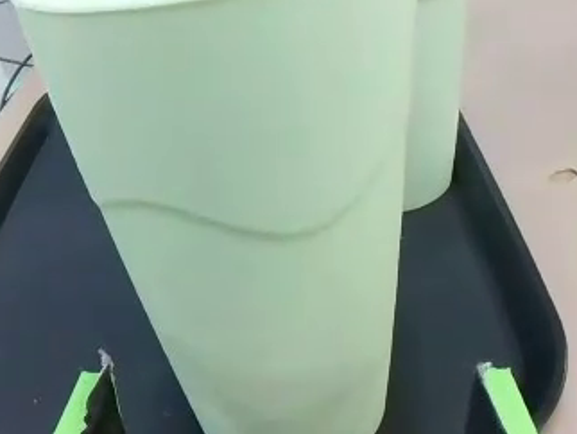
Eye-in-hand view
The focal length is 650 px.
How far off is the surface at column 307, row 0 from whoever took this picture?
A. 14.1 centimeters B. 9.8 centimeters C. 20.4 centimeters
B. 9.8 centimeters
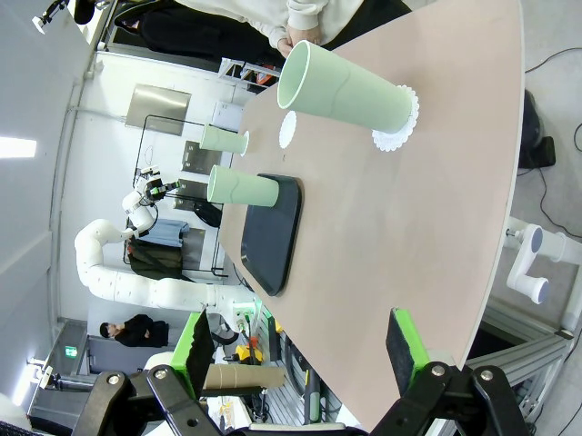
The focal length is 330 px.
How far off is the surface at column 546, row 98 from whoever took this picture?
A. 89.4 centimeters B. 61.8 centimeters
A. 89.4 centimeters
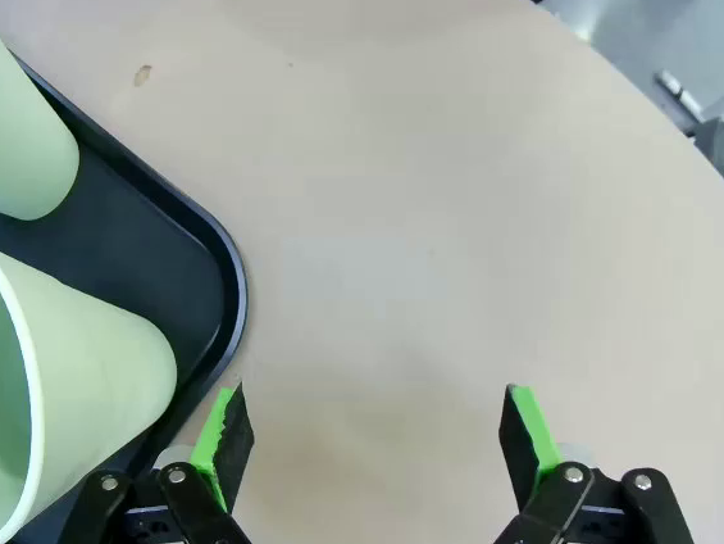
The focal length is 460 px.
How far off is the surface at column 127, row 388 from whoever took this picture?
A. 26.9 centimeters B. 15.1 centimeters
B. 15.1 centimeters
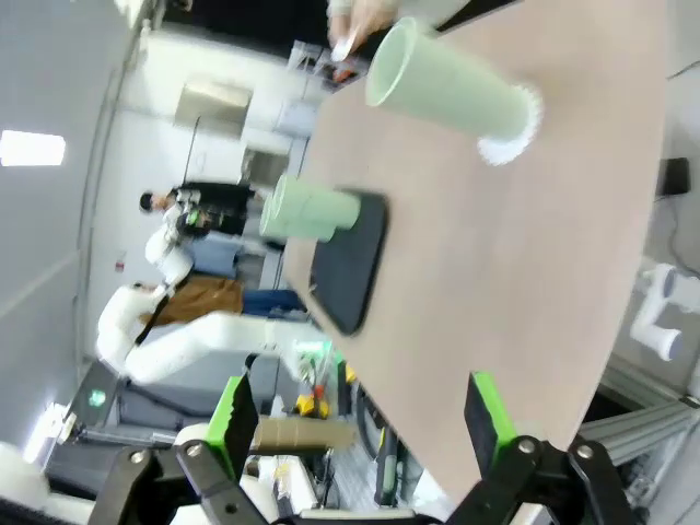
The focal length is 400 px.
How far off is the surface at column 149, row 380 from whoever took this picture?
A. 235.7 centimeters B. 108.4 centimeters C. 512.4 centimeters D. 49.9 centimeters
B. 108.4 centimeters
